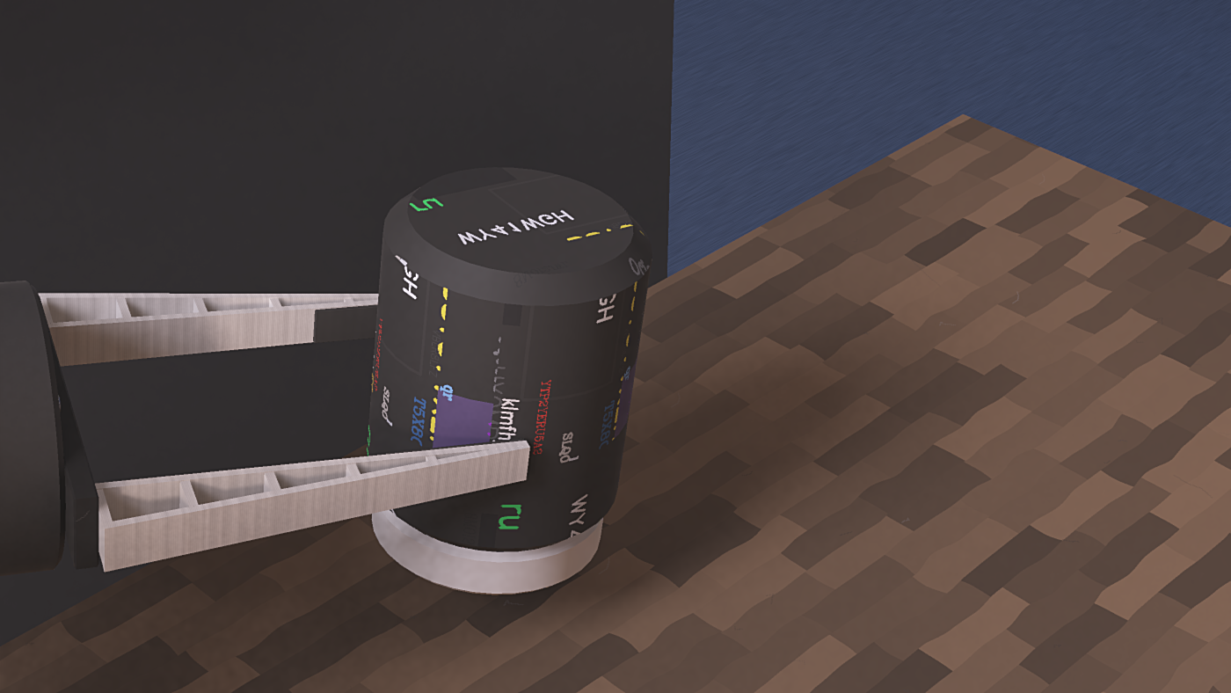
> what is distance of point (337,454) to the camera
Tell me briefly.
97.7 cm or so.
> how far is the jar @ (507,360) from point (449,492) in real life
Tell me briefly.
Roughly 3.8 cm in a straight line.
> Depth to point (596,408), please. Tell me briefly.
Roughly 57.4 cm.
